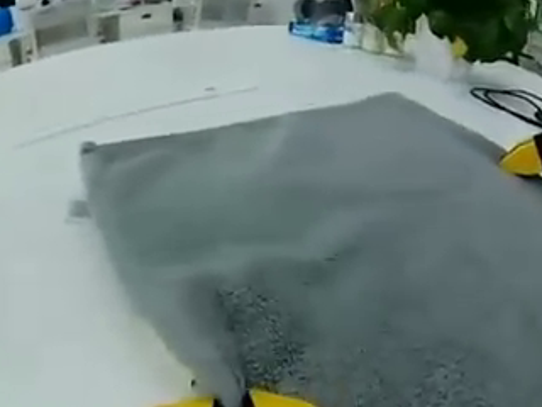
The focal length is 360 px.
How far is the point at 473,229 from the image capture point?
212 mm

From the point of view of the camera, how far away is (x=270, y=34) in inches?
34.68

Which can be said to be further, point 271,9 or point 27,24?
point 271,9

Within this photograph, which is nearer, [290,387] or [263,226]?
[290,387]

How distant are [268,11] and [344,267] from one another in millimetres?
3154

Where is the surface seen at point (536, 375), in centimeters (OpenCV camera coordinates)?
(13.4, 8.1, 12.7)

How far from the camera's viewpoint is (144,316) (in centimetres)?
14.7

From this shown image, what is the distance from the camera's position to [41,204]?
0.216 metres

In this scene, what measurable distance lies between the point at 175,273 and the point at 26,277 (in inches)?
3.54

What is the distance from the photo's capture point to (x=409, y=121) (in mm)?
347

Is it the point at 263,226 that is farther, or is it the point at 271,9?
the point at 271,9

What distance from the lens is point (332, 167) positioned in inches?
9.69

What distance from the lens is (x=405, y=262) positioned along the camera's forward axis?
181 mm

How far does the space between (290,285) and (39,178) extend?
21.8cm

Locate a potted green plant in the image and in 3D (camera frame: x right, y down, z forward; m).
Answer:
(464, 0), at (0.366, -0.384, 0.522)

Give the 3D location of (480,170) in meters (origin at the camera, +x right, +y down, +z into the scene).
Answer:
(0.186, -0.032, 0.280)

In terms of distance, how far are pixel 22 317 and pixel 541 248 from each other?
323mm

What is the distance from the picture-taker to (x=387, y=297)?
0.161 metres
